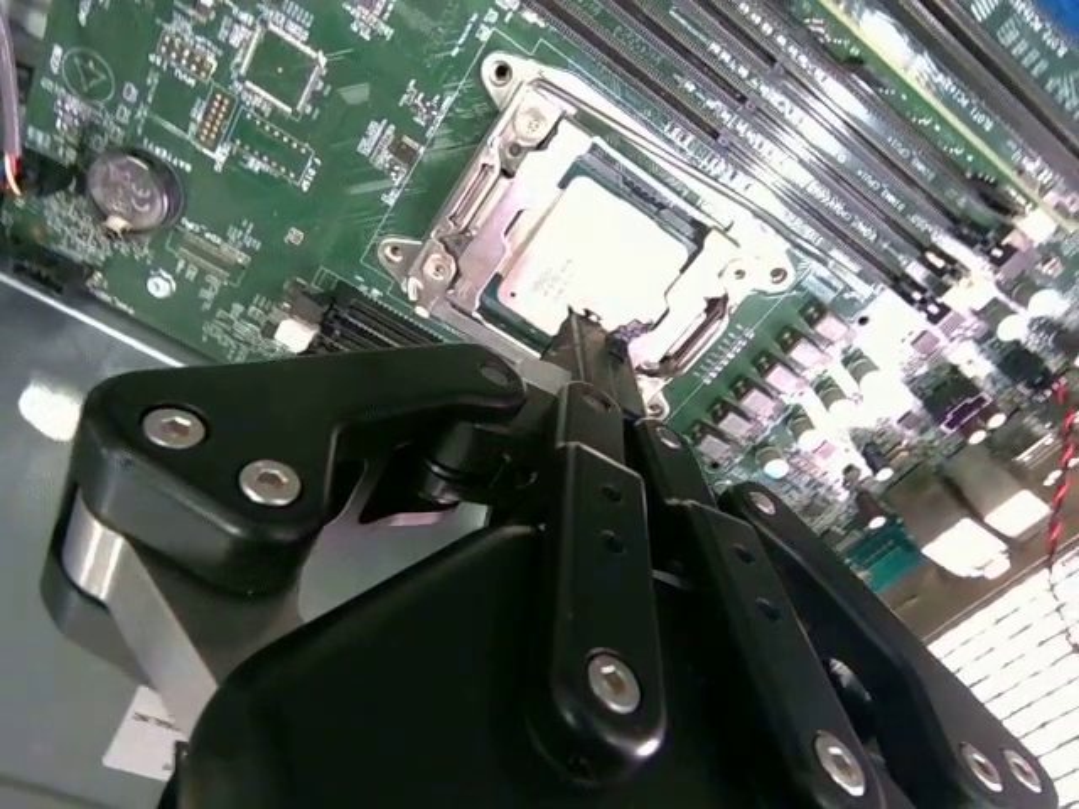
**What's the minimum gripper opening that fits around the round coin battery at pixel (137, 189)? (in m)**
0.023 meters

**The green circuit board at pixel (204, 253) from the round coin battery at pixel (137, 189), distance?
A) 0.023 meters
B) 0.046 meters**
A

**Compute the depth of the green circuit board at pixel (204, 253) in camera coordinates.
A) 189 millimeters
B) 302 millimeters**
A

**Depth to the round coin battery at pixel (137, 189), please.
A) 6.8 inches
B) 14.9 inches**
A

